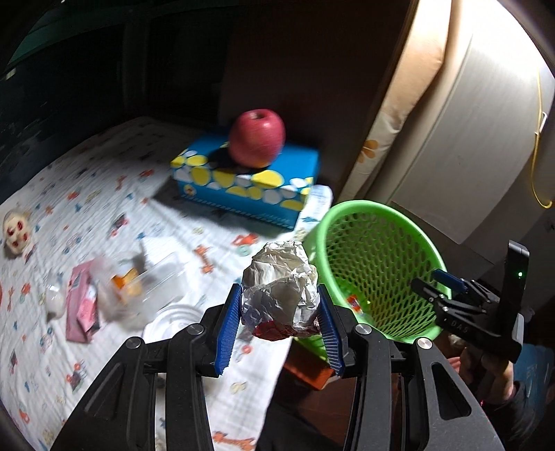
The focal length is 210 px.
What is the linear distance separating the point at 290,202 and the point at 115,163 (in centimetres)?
45.5

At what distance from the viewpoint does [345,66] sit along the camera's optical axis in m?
0.259

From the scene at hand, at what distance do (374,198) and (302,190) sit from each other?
2.057ft

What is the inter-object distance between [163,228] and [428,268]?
487 millimetres

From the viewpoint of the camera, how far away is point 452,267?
2.257 feet

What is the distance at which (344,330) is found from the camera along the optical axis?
0.077m

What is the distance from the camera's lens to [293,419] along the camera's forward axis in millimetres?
289

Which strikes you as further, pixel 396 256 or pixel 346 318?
pixel 396 256

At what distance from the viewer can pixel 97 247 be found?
264 mm

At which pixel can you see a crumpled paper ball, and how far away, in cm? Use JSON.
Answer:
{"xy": [279, 289], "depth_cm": 10.2}

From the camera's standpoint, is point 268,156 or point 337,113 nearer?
point 268,156

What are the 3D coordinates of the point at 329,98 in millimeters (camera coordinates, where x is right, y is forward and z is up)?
(91, 311, 243)

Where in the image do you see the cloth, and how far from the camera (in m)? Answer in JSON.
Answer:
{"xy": [104, 180], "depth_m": 0.359}

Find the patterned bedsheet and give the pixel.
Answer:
[86, 194]

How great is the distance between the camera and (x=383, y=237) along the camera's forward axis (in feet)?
1.342

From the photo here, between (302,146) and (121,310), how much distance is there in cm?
39.6

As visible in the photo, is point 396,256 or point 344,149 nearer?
point 344,149

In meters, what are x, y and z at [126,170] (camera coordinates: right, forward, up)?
(-0.349, 0.390, 0.152)

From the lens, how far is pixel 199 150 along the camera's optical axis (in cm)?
32.6

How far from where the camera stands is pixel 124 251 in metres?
0.274
